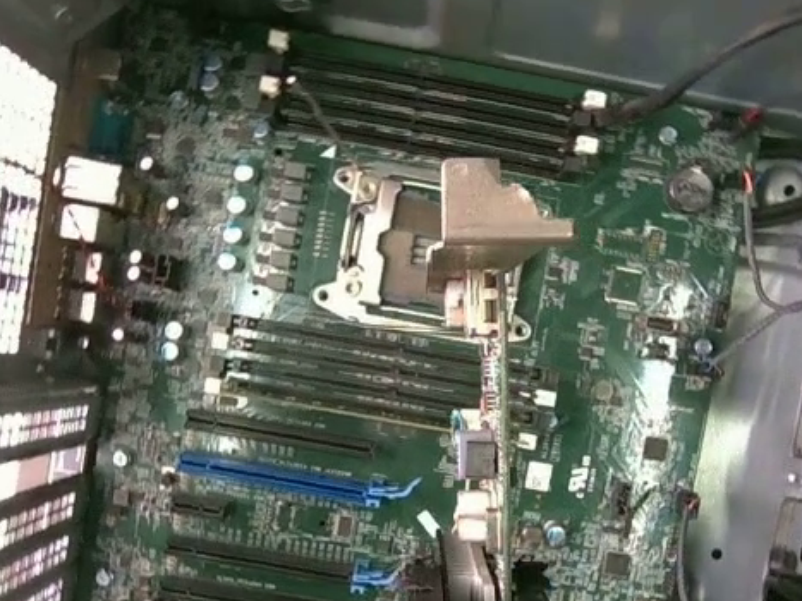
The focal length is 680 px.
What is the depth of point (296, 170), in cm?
30.4
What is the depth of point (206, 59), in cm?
30.4
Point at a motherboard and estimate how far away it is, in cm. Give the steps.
Pixel: (289, 452)
Endpoints: (107, 337), (703, 429)
Size in pixels = sqrt((703 - 107)**2 + (429 - 337)**2) = 603 px
Real size ~ 27.7 cm
Depth = focal length * real size / size in pixels = 680 * 27.7 / 603 = 31.2 cm
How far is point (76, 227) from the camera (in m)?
0.28
